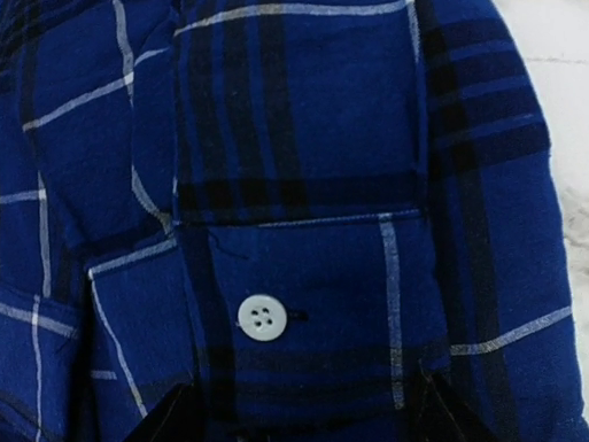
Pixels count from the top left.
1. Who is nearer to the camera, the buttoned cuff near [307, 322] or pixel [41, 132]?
the buttoned cuff near [307, 322]
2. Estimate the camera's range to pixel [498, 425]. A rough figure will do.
~8 cm
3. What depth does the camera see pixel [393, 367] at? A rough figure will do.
~9 cm
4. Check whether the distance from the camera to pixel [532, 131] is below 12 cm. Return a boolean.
true
